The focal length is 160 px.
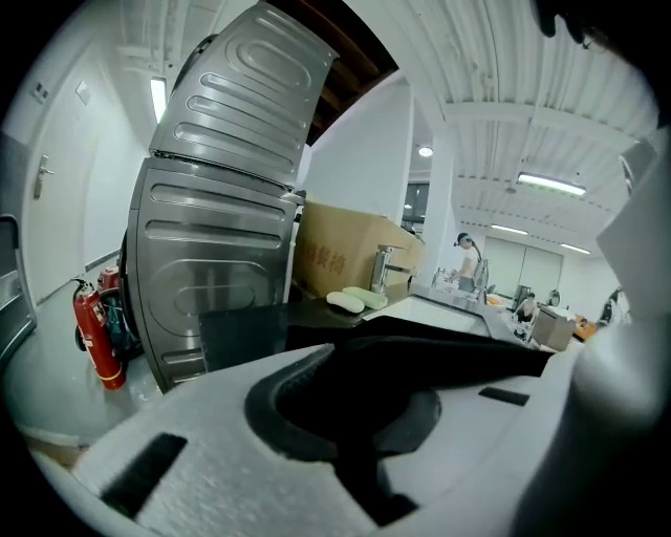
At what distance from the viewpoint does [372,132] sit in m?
1.216

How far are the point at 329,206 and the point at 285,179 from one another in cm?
25.8

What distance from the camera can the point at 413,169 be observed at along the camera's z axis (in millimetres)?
3437

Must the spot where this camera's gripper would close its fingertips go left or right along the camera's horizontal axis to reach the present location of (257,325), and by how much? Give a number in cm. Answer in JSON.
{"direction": "left", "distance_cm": 12.1}

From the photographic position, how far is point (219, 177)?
347 mm

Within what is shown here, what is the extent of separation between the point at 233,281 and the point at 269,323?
342 millimetres

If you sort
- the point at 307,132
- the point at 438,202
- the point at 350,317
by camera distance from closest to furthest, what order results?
the point at 350,317 → the point at 307,132 → the point at 438,202

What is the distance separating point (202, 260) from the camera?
377 millimetres

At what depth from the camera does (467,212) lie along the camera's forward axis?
3.964 m

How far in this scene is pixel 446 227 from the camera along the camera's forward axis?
5.220ft

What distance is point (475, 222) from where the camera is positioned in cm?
434.2

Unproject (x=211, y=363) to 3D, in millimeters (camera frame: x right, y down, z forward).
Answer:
(-142, 109, 135)

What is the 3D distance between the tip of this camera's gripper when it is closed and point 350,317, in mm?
228

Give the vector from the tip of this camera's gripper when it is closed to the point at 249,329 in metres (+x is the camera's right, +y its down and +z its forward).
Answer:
(-0.127, 0.031, 0.081)

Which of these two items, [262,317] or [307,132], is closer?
[262,317]

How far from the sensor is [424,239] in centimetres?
172.8

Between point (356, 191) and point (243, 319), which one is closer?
point (243, 319)

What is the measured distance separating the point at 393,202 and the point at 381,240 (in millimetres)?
704

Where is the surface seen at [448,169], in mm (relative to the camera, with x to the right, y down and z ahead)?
(1341, -1188, 1489)

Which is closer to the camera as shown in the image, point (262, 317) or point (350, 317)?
point (262, 317)

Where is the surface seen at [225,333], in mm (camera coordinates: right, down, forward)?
(-155, 91, 186)

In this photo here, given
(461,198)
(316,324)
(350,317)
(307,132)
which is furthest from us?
(461,198)

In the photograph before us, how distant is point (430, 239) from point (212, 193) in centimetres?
196.2

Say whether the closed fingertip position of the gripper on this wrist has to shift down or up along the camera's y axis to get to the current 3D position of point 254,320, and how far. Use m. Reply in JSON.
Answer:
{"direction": "down", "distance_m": 0.026}

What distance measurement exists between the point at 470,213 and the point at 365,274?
217.78 inches

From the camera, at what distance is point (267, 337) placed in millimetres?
186

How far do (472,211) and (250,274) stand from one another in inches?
226.39
